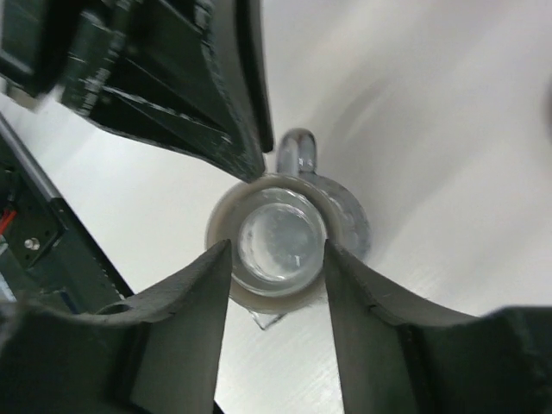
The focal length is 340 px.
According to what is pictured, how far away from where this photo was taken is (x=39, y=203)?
0.386 metres

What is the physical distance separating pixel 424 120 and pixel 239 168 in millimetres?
183

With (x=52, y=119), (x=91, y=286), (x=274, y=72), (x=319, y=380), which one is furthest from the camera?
(x=52, y=119)

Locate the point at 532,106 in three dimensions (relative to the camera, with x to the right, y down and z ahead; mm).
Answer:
(188, -76, 248)

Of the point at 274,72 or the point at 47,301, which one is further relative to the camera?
the point at 47,301

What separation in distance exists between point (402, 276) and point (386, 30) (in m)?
0.206

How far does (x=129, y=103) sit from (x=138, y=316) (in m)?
0.096

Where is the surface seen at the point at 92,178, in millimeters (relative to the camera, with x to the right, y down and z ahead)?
(-210, -34, 375)

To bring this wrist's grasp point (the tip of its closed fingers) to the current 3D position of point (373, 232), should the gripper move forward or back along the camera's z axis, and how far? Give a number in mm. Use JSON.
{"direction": "forward", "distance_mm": 129}

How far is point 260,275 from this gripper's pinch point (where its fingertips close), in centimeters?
5.9

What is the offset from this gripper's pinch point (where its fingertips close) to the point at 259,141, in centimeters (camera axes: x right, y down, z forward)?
(-0.8, -4.8, 0.8)

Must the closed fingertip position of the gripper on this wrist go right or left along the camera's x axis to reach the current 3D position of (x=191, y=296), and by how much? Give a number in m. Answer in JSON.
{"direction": "left", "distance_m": 0.021}

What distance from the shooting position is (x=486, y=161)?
0.255 meters

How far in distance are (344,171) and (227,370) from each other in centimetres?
21.2

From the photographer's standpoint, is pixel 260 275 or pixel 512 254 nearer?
pixel 260 275

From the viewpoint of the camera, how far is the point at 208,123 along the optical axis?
0.138m

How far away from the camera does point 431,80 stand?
0.270 meters

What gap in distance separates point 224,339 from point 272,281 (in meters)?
0.149

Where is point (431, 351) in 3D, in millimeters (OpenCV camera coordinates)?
(22, 21, 50)

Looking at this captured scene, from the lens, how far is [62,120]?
0.394m

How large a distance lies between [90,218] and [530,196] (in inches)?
16.39

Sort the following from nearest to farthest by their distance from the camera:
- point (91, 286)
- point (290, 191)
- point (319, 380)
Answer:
point (290, 191) < point (319, 380) < point (91, 286)

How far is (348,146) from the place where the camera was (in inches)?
11.36

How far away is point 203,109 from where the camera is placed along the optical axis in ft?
0.432

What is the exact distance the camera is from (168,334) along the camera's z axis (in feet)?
0.222

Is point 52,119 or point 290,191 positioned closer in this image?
point 290,191

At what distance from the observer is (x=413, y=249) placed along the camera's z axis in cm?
26.8
